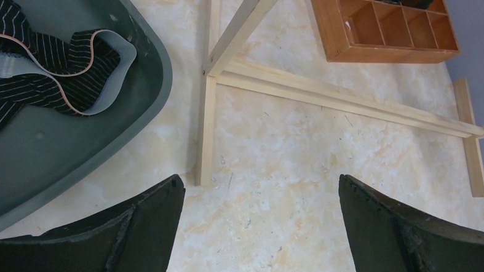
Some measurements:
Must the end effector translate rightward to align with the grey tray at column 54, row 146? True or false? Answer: false
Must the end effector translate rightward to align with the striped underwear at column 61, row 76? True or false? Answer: false
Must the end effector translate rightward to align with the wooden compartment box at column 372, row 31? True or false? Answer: true
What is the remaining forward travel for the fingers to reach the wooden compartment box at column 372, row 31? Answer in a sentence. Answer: The fingertips would draw level with the wooden compartment box at column 372, row 31 after a forward move of 14.2 in.
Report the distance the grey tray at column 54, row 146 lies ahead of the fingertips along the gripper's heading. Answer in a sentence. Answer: The forward distance from the fingertips along the tool axis to the grey tray at column 54, row 146 is 3.0 in.
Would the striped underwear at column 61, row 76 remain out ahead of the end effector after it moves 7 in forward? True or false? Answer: false
